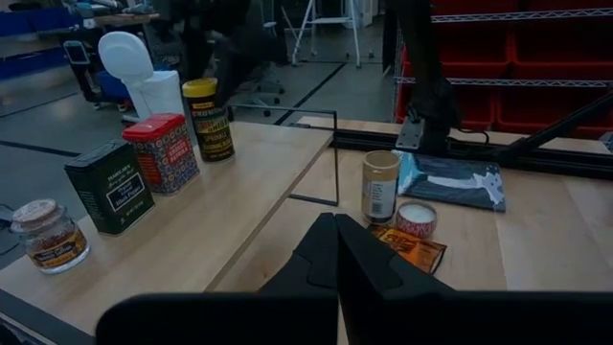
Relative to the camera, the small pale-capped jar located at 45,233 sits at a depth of 10 inches.
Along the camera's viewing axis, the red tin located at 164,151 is 14 inches out.
